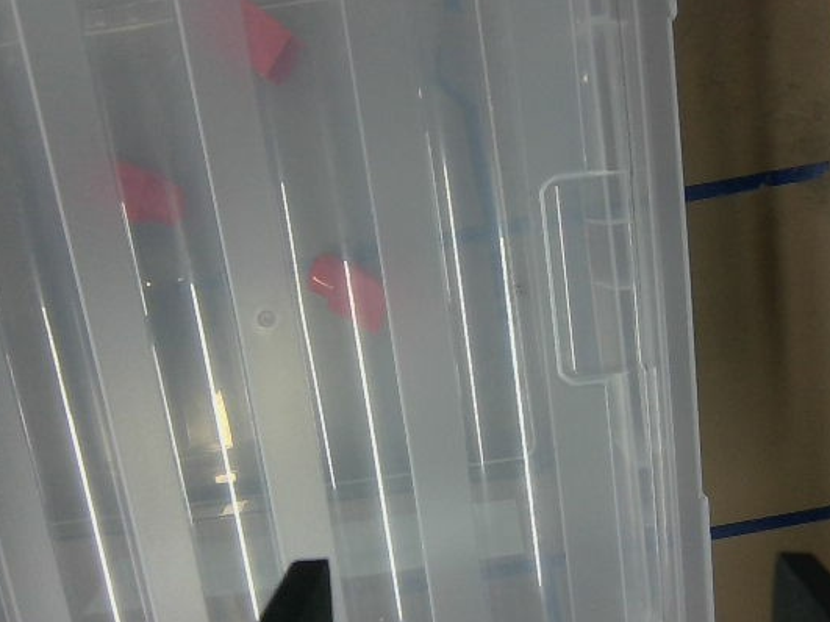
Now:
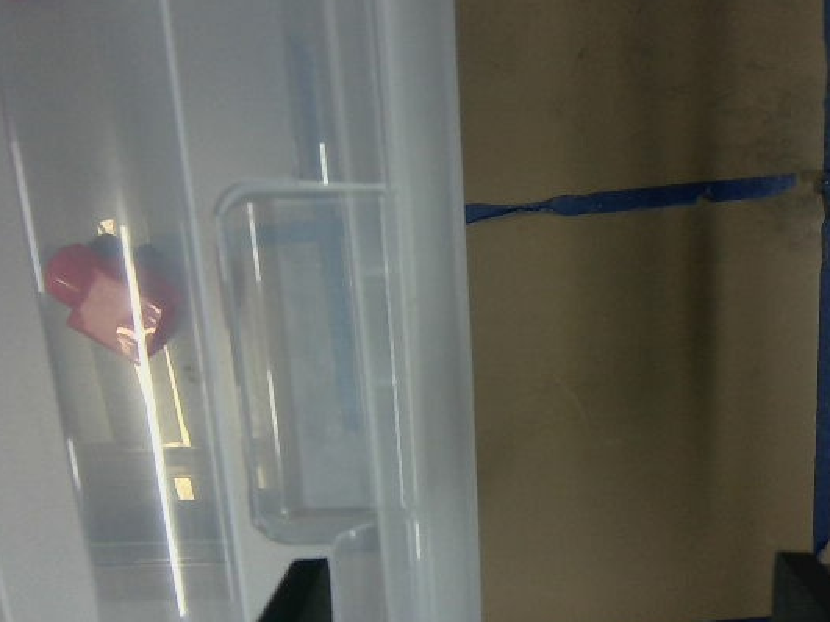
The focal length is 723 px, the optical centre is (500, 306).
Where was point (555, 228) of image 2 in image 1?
hidden
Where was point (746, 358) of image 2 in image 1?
[806, 301]
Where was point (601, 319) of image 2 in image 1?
[696, 280]
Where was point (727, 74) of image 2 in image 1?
[774, 94]
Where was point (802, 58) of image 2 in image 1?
[827, 78]
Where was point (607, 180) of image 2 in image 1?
[693, 177]
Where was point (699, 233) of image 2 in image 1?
[763, 210]
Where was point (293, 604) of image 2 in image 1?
on the gripper
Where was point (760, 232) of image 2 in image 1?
[808, 205]
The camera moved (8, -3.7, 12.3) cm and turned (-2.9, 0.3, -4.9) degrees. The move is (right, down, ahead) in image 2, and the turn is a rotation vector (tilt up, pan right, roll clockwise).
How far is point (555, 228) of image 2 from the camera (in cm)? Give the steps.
Same point in image 1: hidden, so can't triangulate
Estimated depth ~ 34.4 cm
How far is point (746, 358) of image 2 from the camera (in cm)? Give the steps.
Same point in image 1: (806, 301)
Lens distortion: small
Corrected for the turn = (806, 301) rotated by (2.9, -0.3, 4.9) degrees = (803, 290)
Shift in y = 290 - 358 = -68 px
Pixels from centre = 290 - 306 = -16 px
Depth = (focal length * move down - pixels from centre * move ahead) / shift = (723 * (-3.7) - (-16) * 12.3) / (-68) = (-2675.1 - (-196.8)) / (-68) = -2478.3 / (-68) = 36.4 cm
